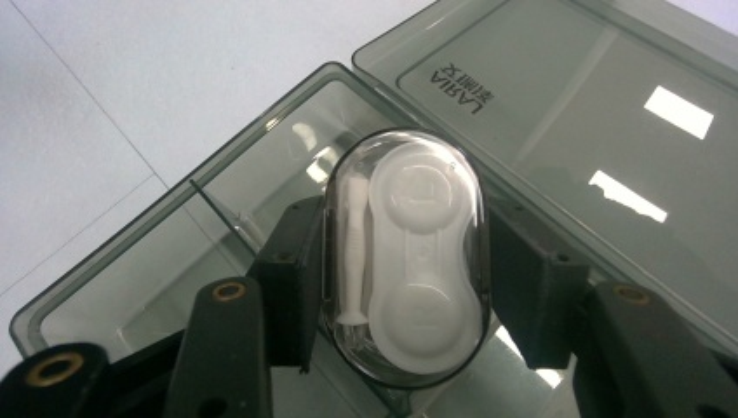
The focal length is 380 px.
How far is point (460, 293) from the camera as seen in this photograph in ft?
0.264

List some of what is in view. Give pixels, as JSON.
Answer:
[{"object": "open organizer box", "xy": [114, 262]}]

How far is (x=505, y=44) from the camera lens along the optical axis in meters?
0.184

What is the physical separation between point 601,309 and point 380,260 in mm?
41

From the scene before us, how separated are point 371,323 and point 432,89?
128 millimetres

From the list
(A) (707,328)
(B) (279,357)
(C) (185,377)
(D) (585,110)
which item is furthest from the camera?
(D) (585,110)

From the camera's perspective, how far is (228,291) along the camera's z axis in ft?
0.225

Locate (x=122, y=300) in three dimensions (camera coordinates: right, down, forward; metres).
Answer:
(-0.097, 0.036, 0.149)

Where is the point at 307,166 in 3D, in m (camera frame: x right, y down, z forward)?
(-0.026, -0.019, 0.166)

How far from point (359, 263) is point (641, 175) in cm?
14.0

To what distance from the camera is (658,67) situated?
0.574ft

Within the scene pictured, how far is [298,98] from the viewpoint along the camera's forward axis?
179 millimetres

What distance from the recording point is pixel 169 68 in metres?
0.191

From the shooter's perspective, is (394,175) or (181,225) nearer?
(394,175)

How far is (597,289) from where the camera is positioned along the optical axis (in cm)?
6.8

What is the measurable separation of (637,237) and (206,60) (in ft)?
0.698

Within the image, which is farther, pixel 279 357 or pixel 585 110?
pixel 585 110

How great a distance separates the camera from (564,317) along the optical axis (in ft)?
0.231
